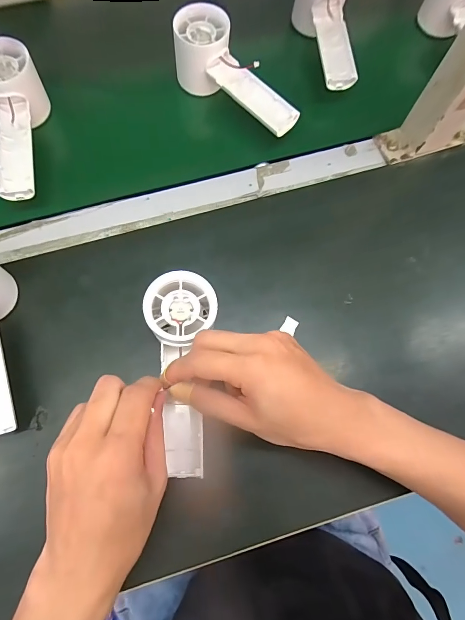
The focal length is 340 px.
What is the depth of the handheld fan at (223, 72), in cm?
35.3
